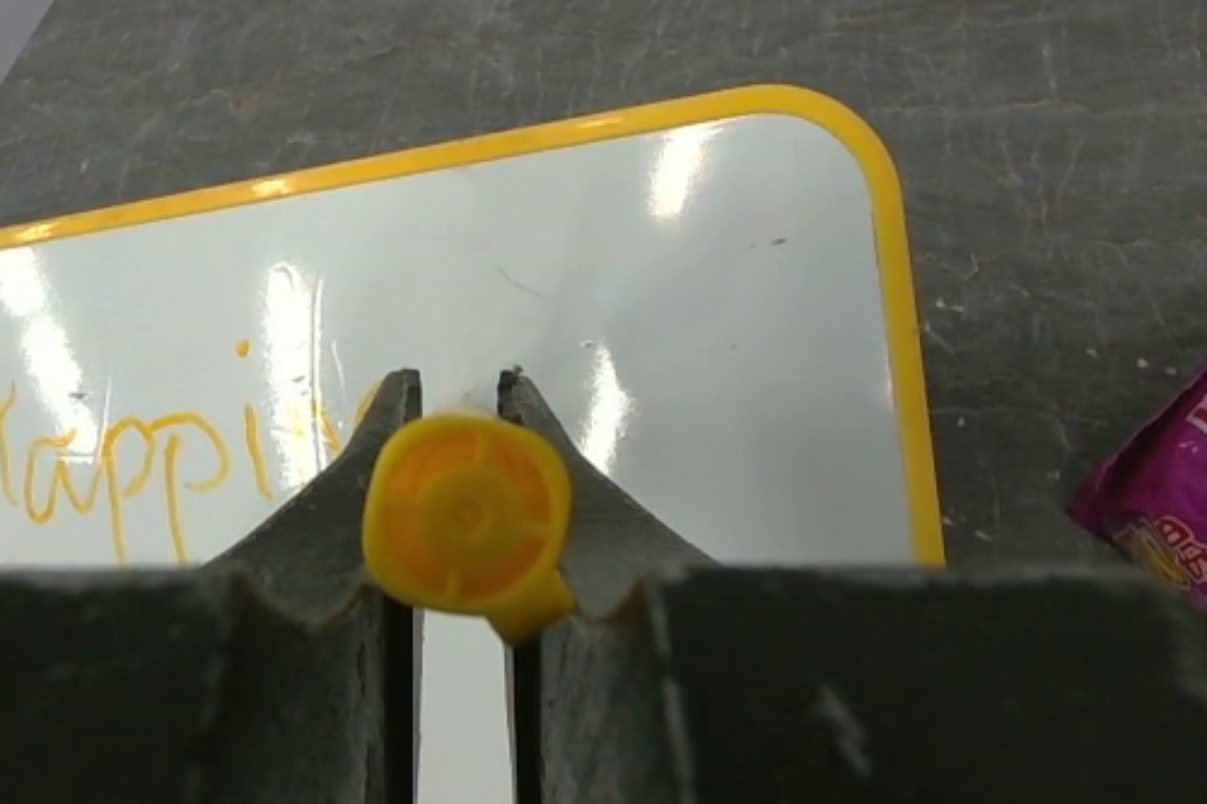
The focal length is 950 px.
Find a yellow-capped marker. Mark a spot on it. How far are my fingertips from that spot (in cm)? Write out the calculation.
Where the fingertips would meet: at (461, 400), depth ≈ 14.9 cm
Yellow-capped marker: at (467, 513), depth ≈ 8.0 cm
Forward = object depth - fingertip depth = 8.0 - 14.9 = -6.9 cm
Right of the fingertips ≈ 0.1 cm
Down from the fingertips ≈ 0.1 cm
Straight-line distance = √(forward² + right² + down²) = √((-6.9)² + 0.1² + 0.1²) = 6.9 cm
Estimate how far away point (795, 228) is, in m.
0.188
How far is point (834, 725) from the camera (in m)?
0.032
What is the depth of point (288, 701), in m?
0.048
